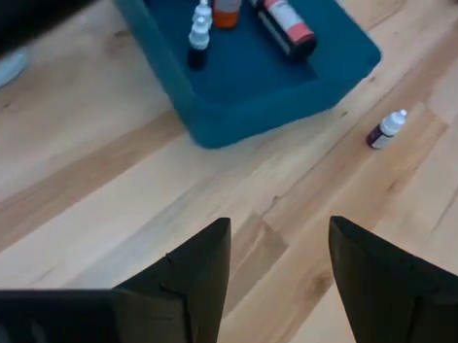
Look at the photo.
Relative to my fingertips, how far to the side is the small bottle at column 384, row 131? right by 11.4 cm
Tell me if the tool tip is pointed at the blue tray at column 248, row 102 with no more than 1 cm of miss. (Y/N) N
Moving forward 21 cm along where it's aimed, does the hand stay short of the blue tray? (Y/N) N
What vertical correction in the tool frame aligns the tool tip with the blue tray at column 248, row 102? up by 2.9 cm
